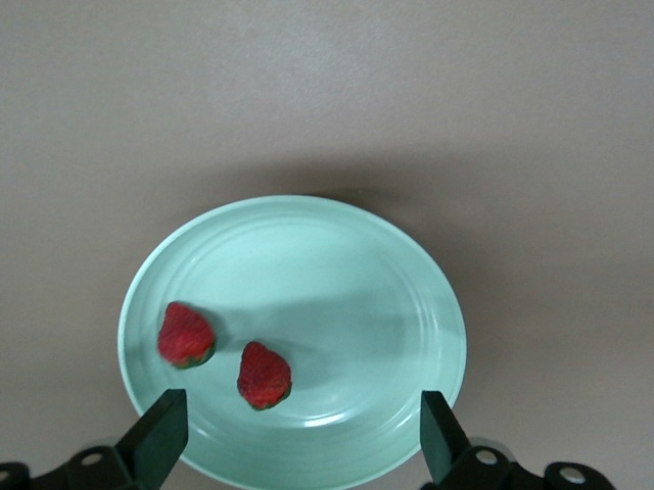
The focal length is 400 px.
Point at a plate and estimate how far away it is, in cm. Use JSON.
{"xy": [409, 277], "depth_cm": 22.9}
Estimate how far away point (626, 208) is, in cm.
23.0
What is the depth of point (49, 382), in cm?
25.9
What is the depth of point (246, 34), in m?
0.199
